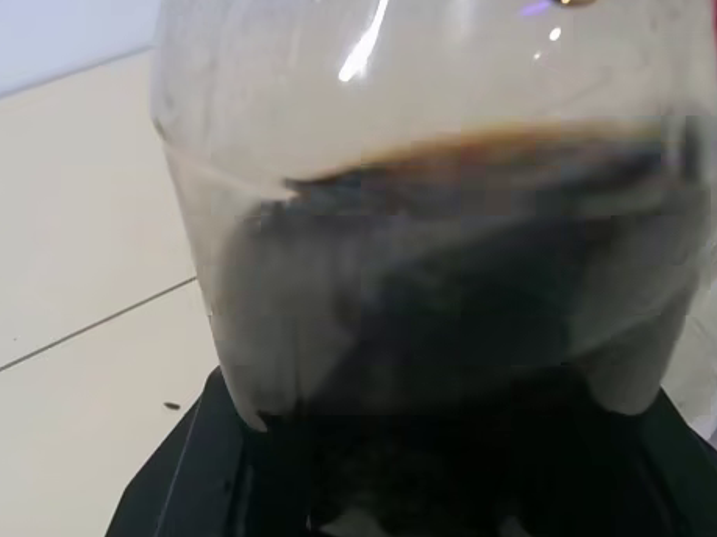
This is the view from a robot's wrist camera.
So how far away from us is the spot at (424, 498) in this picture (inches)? It's 2.5 inches away.
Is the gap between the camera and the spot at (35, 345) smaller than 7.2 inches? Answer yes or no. No.
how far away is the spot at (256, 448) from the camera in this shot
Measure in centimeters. 7.0 centimeters from the camera.
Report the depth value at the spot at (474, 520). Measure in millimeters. Depth: 65 millimeters.
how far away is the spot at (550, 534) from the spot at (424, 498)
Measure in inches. Approximately 0.7 inches.
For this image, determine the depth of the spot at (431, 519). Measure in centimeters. The camera is 6.5 centimeters from the spot at (431, 519).
